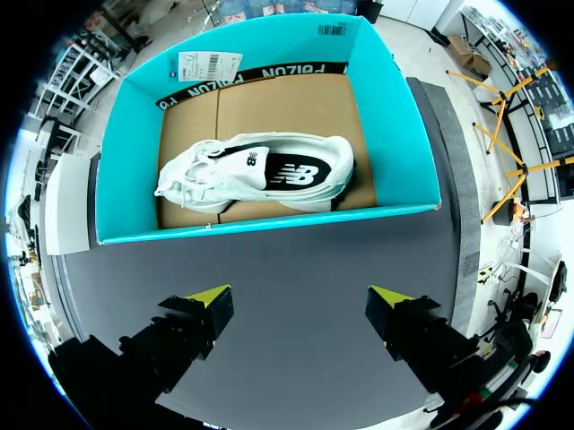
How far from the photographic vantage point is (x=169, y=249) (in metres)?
0.292

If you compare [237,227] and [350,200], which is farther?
[350,200]

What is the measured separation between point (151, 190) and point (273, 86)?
0.983ft

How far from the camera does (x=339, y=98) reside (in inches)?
11.11

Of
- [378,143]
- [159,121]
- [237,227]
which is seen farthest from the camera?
[159,121]

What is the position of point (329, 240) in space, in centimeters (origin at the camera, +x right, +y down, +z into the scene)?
(4.5, 3.1, 28.8)

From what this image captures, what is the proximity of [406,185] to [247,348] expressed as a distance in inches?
14.71

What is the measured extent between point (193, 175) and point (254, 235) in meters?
0.132

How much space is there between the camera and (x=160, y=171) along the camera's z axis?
0.767 feet

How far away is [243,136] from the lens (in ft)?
0.592

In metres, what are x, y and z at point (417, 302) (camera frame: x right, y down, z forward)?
(0.053, 0.037, 0.068)

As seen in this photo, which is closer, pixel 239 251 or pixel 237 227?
pixel 237 227

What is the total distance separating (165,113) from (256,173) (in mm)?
324

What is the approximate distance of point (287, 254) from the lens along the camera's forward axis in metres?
0.289

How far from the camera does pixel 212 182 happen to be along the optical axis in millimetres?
191

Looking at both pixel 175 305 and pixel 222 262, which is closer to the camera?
pixel 175 305

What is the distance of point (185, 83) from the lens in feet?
0.760

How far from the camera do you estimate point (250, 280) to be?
0.952ft

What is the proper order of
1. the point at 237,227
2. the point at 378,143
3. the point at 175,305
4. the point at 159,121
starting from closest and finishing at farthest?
the point at 175,305
the point at 237,227
the point at 378,143
the point at 159,121

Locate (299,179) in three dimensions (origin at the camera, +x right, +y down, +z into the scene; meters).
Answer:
(-0.002, -0.052, 0.237)

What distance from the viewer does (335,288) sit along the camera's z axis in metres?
0.288

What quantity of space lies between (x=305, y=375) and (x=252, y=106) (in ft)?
1.743

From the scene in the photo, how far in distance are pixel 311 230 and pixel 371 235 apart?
9.7cm
